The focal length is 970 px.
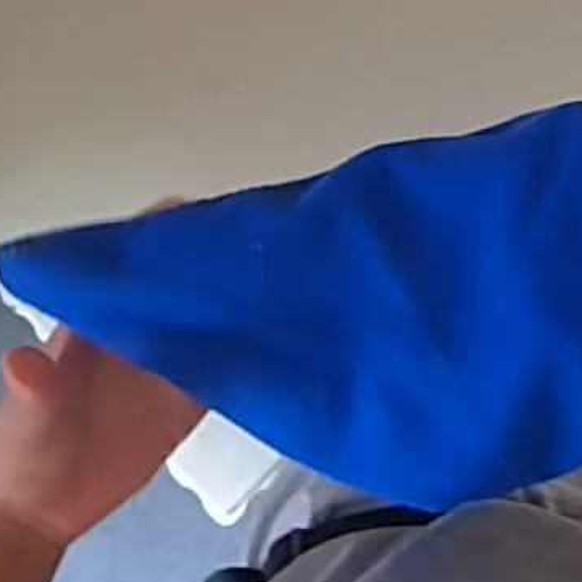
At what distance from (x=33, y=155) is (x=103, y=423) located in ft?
1.529

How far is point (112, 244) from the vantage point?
372 millimetres

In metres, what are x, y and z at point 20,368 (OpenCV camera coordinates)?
(-0.089, 0.025, 0.335)

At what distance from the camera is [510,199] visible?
325mm

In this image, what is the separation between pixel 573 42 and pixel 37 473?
591mm

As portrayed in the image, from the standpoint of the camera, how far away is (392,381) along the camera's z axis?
1.149 ft

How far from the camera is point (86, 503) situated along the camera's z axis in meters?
0.417

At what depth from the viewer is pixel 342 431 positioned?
368 mm

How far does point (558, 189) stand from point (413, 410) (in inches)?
3.74

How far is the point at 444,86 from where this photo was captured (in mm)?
828

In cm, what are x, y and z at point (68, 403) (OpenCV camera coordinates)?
(-8.5, 4.3, 39.1)

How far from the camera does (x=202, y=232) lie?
0.366 meters

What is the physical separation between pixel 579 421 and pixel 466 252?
0.072 m

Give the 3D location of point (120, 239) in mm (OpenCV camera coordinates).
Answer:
(-64, -20, 372)

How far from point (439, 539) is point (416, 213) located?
0.156m

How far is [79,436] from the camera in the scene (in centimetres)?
39.9

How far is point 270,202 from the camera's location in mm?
364
